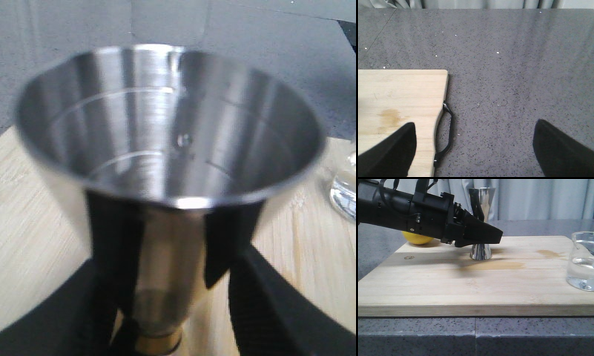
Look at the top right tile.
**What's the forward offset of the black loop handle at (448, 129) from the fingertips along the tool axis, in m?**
Roughly 0.165 m

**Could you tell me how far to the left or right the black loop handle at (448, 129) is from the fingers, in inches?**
1.9 in to the left

